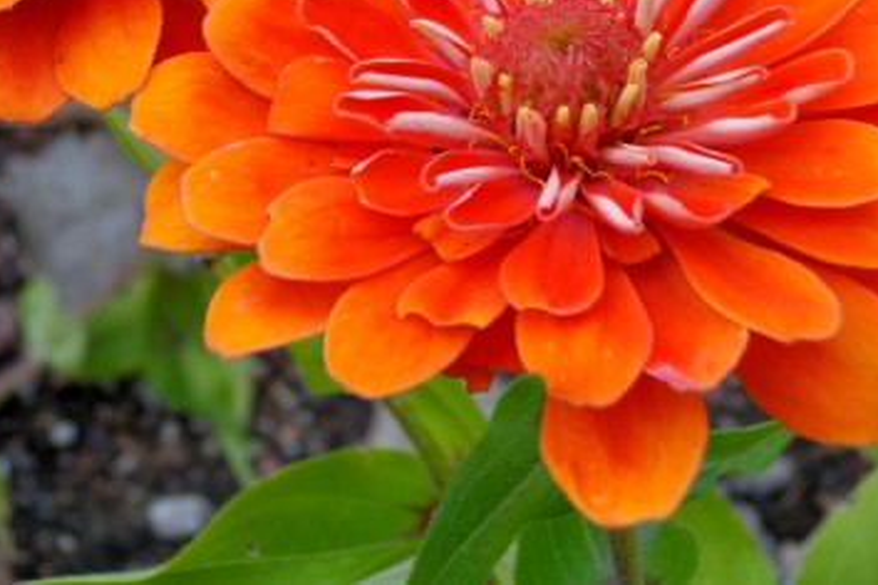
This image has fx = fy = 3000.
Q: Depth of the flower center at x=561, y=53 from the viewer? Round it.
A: Around 28 centimeters.
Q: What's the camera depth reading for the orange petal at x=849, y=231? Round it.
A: Around 27 centimeters.
